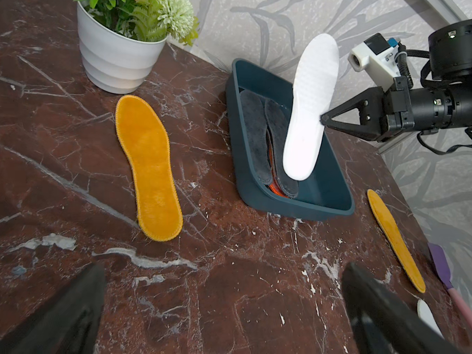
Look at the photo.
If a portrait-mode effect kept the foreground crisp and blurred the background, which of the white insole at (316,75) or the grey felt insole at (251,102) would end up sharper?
The white insole.
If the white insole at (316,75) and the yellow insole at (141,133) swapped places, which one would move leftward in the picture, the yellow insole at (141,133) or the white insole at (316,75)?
The white insole.
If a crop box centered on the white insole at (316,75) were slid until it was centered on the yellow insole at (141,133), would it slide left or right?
Left.
